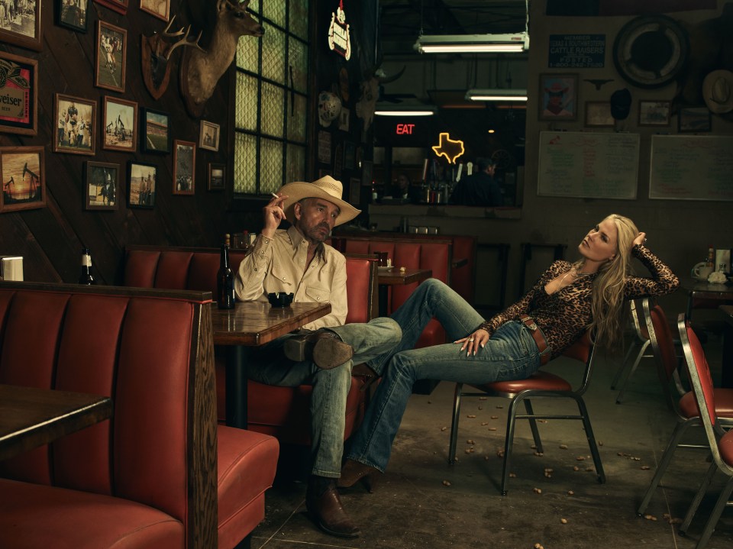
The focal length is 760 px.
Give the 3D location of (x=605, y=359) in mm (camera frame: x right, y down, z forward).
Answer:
(2016, 716, 6453)

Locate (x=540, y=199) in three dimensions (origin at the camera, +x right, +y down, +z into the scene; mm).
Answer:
(1897, -817, 8344)

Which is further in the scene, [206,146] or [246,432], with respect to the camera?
[206,146]

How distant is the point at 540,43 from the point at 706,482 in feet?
21.0

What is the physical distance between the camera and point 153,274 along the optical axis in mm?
3947

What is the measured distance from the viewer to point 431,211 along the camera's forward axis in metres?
8.81

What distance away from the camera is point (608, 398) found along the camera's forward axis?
504 cm

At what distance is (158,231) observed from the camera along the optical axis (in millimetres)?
4426

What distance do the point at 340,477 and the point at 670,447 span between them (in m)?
1.32

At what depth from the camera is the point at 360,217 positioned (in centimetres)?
884

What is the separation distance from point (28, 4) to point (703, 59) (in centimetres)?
687

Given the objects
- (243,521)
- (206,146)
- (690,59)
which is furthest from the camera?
(690,59)

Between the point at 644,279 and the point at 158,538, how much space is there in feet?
8.02

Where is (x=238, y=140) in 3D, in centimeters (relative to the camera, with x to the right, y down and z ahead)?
(-95, -99, 566)

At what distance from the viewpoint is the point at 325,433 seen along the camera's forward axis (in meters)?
2.89

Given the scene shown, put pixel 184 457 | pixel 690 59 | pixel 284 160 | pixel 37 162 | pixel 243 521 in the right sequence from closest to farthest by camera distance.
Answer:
pixel 184 457 → pixel 243 521 → pixel 37 162 → pixel 284 160 → pixel 690 59

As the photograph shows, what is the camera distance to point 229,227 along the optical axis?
5.38 meters

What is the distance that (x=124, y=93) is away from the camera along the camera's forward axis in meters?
4.00

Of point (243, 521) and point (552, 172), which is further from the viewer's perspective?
point (552, 172)

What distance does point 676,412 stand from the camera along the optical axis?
304 cm

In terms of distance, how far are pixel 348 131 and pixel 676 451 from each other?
5.15 metres

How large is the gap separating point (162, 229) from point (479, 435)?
216cm
